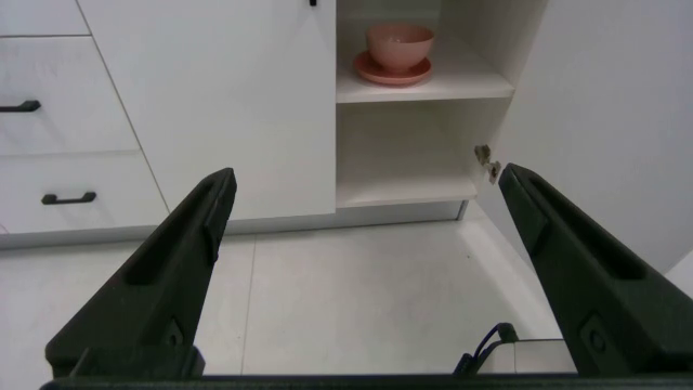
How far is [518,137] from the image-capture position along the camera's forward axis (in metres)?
0.74

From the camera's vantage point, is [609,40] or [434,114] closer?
[609,40]

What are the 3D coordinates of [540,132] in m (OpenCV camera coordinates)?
(0.382, -0.132, 0.686)

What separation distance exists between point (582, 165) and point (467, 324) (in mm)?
404

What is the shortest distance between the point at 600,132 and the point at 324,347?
0.64 metres

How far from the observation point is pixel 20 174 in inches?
28.41

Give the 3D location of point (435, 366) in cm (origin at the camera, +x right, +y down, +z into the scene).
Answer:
(18.2, 33.2, 70.5)

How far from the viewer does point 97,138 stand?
67.8 centimetres

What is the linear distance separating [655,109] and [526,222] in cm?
54.6

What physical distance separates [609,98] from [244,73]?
23.62 inches

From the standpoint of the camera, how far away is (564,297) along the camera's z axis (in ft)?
0.31

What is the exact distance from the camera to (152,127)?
0.68 metres

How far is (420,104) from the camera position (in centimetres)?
116.9

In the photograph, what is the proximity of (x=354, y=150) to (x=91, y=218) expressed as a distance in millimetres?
672

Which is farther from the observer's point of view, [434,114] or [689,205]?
[434,114]

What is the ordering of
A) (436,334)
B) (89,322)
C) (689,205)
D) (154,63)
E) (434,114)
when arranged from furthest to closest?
(434,114) → (436,334) → (154,63) → (689,205) → (89,322)

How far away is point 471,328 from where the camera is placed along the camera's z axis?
77.9 cm

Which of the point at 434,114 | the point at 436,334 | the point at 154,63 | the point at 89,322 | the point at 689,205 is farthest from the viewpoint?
the point at 434,114

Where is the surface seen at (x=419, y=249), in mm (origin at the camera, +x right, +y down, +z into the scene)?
(196, 129, 930)

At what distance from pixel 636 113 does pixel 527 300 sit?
483 mm

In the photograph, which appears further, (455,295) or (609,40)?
(455,295)

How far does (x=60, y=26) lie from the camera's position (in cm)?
55.2

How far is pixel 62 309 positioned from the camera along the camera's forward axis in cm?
79.4
